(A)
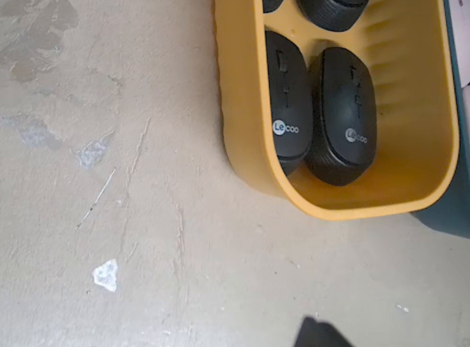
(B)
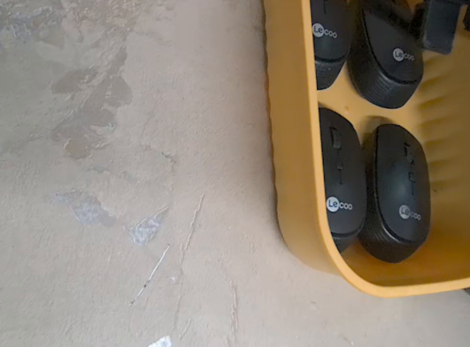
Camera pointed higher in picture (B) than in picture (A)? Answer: yes
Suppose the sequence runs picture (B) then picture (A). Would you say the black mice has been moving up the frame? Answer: yes
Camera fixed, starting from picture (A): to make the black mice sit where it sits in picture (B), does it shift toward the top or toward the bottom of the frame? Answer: toward the bottom
